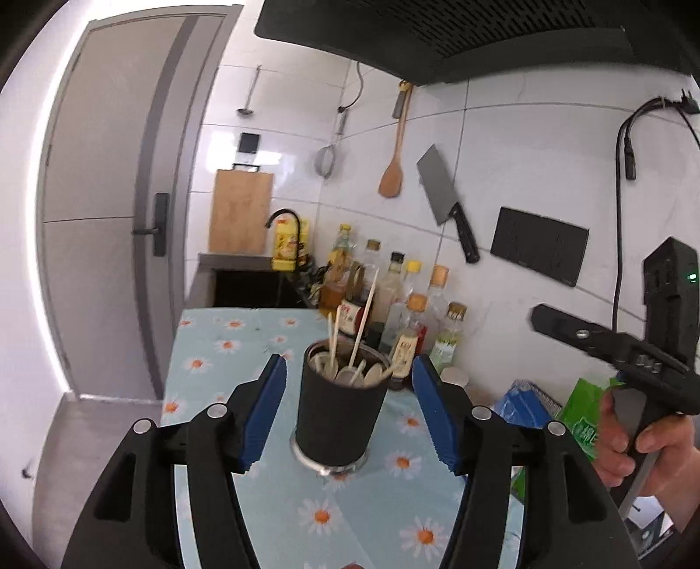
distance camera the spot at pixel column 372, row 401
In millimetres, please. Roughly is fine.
285
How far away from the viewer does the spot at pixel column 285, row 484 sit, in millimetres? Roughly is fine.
280
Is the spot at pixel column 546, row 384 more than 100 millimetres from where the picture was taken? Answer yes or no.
Yes
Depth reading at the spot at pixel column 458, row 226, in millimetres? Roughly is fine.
483
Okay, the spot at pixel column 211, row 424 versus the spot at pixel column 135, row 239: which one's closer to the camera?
spot at pixel column 211, row 424
